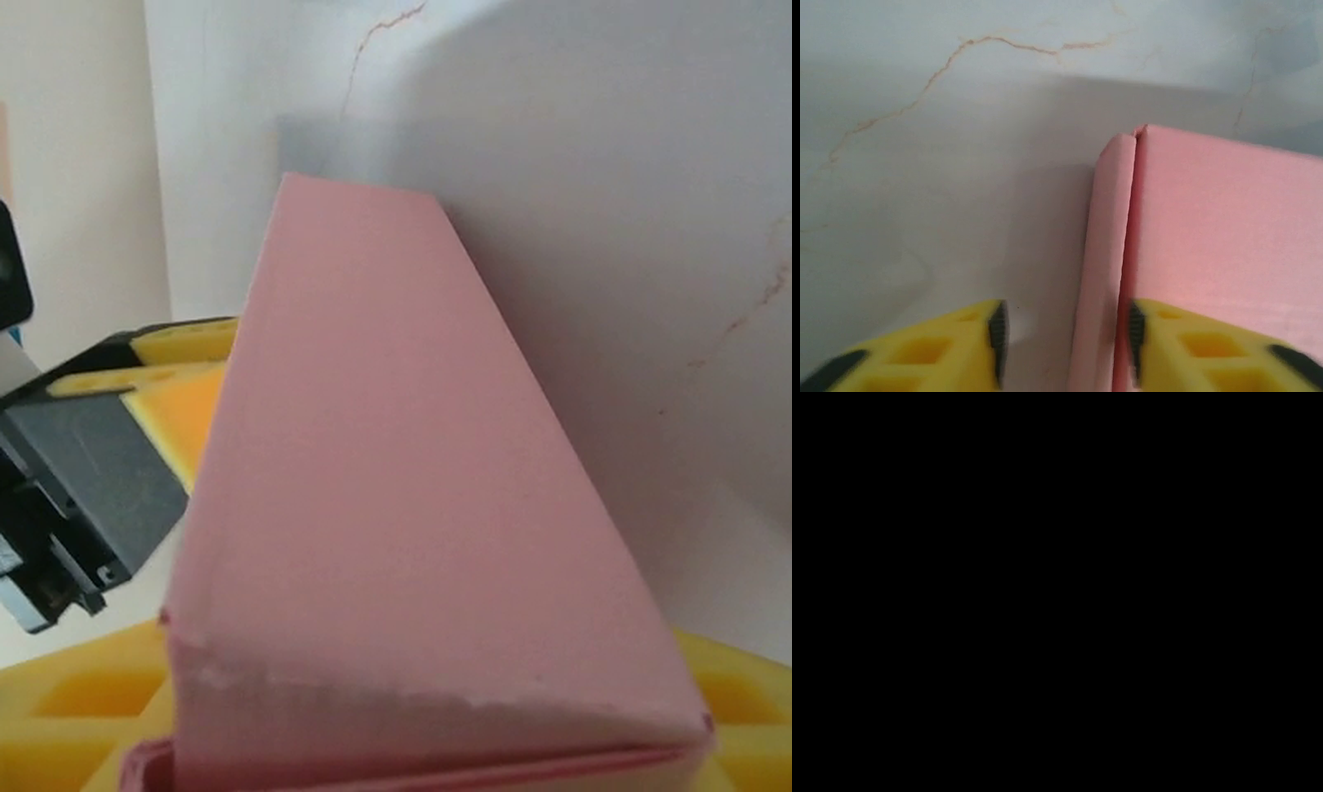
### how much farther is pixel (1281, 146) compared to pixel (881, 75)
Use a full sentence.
With pixel (881, 75) set to zero depth, pixel (1281, 146) sits at 14.9 cm.

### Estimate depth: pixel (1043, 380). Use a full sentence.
From where the picture was taken, pixel (1043, 380) is about 12.3 cm away.

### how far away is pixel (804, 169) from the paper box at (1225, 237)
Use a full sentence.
The estimated distance from pixel (804, 169) to the paper box at (1225, 237) is 13.3 cm.

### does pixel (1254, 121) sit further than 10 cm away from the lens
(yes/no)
yes

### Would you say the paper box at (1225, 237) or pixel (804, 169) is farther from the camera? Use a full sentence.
Measured from the camera, the farther of the paper box at (1225, 237) and pixel (804, 169) is the paper box at (1225, 237).

